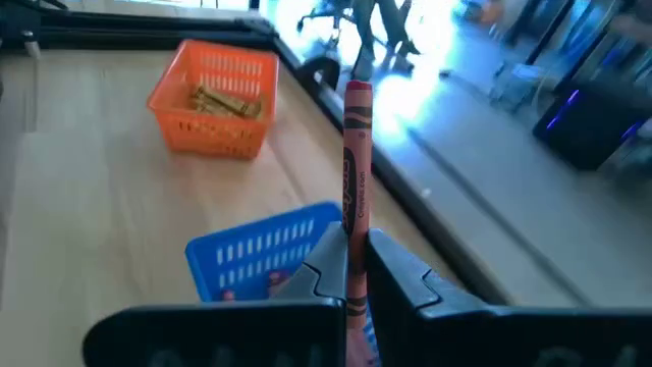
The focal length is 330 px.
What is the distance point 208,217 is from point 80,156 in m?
0.14

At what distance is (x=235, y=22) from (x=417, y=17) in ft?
12.46

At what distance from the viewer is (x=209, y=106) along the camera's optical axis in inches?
15.35

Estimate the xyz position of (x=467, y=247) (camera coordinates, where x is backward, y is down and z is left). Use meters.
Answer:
(-0.316, 0.061, -0.128)

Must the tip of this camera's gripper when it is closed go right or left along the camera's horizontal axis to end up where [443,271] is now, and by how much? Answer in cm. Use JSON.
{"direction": "right", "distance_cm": 9.3}

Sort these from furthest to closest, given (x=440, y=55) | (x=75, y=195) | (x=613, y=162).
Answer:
(x=440, y=55), (x=613, y=162), (x=75, y=195)

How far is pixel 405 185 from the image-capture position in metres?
0.36

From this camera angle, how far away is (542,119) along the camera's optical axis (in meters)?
2.60

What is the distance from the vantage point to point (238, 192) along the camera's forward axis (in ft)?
1.05

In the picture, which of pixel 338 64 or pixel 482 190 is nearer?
pixel 338 64

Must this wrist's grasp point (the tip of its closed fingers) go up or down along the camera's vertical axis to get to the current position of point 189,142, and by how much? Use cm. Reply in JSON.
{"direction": "up", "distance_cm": 6.0}

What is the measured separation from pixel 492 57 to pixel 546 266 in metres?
2.97

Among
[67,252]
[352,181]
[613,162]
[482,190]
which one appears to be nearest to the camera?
[352,181]

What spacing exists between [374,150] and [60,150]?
0.32 metres

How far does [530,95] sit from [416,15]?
1.59 metres

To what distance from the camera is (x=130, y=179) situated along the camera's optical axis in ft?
0.98

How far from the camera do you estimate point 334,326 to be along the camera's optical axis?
3.6cm

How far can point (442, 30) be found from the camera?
3.95 m

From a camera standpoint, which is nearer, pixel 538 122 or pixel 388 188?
pixel 388 188

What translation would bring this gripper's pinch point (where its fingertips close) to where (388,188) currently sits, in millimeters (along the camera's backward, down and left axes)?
(-260, -14, -51)

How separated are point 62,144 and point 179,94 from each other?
11.8 centimetres

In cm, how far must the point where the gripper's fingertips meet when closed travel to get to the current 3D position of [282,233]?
14.5

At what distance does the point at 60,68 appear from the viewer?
0.39 m

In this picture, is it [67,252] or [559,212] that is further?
[559,212]

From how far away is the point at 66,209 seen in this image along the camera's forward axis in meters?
0.26

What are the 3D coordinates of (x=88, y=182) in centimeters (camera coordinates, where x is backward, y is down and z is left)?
(-28.4, -0.1, 21.3)

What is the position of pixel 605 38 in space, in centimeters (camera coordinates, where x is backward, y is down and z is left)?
(-261.5, -116.1, -217.3)
